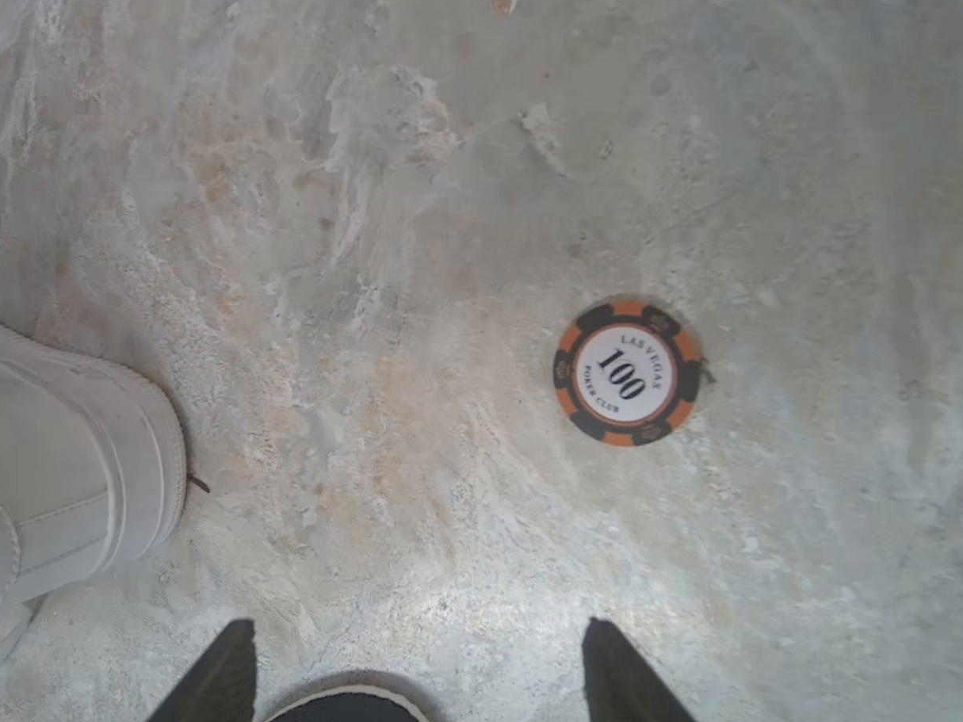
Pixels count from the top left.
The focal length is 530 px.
Aligning the claw with the poker chip seen at column 628, row 372 in the end effector's frame takes 6 centimeters right and 1 centimeter up.
Looking down the gripper's axis, the fingertips are behind the poker chip seen at column 628, row 372 by 7 centimeters.
